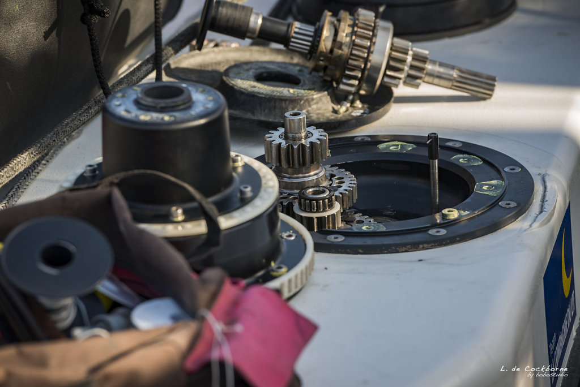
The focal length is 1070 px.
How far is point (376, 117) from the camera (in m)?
1.125
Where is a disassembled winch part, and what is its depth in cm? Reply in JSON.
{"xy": [201, 167], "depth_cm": 76.3}
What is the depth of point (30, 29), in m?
1.005
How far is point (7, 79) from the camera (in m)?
0.995
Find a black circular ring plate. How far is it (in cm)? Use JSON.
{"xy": [416, 229], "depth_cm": 89.9}
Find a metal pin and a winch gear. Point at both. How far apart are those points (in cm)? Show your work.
Metal pin: at (434, 170), depth ~ 96.2 cm
Winch gear: at (358, 51), depth ~ 108.2 cm
Offset in the image plane ~ 13.6 cm
Depth offset = 108.2 - 96.2 = 12.0 cm
Distance = sqrt(offset in the image plane**2 + depth offset**2) = sqrt(13.6**2 + 12.0**2) = 18.1 cm
